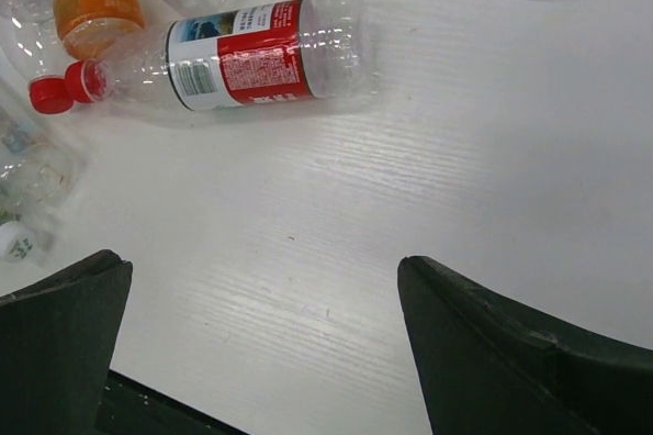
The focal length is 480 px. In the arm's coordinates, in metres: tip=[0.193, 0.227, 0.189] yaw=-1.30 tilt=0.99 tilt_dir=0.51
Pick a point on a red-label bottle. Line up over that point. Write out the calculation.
Red-label bottle: at (247, 53)
Where the gripper would land: (356, 251)
Error right in the image ≈ -0.056 m
Error up in the image ≈ 0.121 m
Image right, in the arm's axes = (cos(yaw), sin(yaw)) = (cos(-1.30), sin(-1.30)) = (0.267, -0.964)
Image up, in the arm's axes = (-sin(yaw), cos(yaw)) = (0.964, 0.267)
Move = error right * image right + error up * image up = -0.056 * (0.267, -0.964) + 0.121 * (0.964, 0.267) = (0.102, 0.086) m
Target = tip + move = (0.193, 0.227) + (0.102, 0.086) = (0.295, 0.313) m
Length of the move = sqrt(0.102^2 + 0.086^2) = 0.133 m
Lined up already (within 0.02 m)? 0.133 >= 0.02, so no
